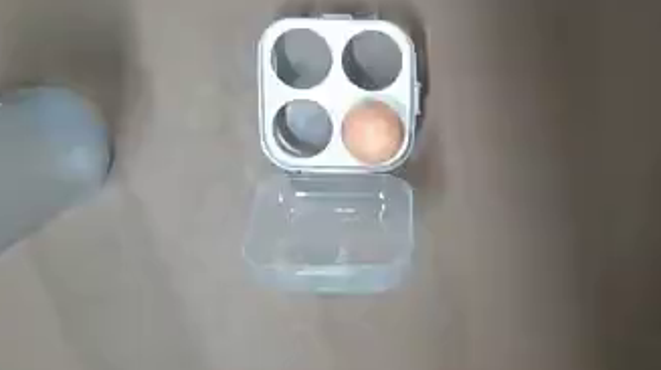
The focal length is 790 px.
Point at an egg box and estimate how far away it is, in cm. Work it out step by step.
Pixel: (334, 96)
Endpoints: (263, 150), (406, 158)
Apparent size = sqrt((406 - 263)^2 + (158 - 150)^2) = 143 px
True size: about 9.8 cm
Depth = focal length * true size / apparent size = 790 * 9.8 / 143 = 54.1 cm
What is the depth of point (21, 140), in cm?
44.8
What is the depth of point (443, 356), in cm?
60.9
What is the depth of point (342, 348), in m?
0.60
